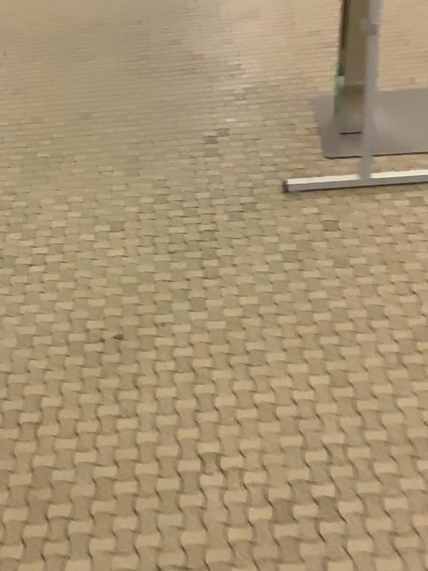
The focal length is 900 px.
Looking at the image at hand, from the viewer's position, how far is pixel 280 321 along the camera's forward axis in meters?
2.00

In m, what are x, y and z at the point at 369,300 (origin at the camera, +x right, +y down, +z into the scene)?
(0.35, 0.03, 2.04)

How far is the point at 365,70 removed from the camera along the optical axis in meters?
2.43

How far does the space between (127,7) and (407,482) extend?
2.57 metres

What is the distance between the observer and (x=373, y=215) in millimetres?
2309

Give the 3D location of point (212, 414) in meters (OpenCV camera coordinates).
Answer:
(0.00, 0.25, 1.79)

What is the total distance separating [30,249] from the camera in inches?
90.2

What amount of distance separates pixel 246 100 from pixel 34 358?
1.29 metres

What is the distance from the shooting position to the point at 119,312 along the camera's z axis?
6.76 feet

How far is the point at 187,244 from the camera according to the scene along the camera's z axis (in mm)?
2259

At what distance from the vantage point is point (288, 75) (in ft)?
9.89

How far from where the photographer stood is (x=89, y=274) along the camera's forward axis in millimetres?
2186

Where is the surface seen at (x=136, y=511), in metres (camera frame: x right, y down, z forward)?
(-0.14, 0.40, 1.62)

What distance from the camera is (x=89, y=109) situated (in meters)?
2.90
